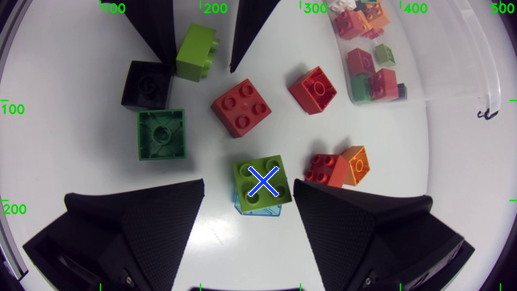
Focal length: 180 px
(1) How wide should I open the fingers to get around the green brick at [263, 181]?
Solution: About 3.1 centimeters.
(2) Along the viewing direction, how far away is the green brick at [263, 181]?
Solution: About 10.9 centimeters.
